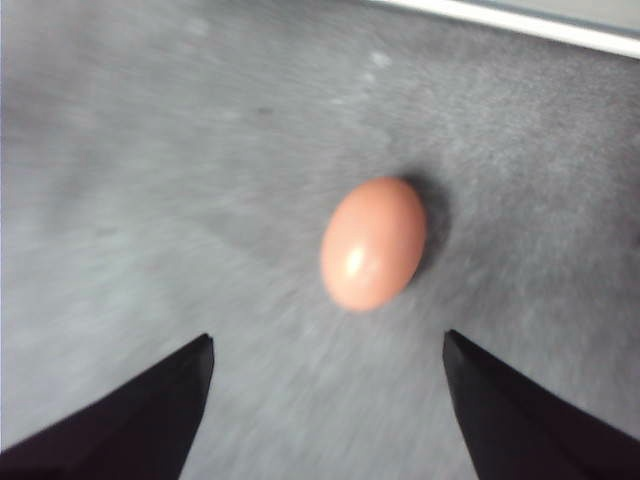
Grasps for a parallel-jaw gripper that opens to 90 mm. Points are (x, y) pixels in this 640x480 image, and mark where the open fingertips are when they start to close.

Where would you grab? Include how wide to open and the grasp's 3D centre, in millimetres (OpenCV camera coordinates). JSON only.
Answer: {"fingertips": [[324, 216], [442, 282]], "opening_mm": 66, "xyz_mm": [25, 4, 214]}

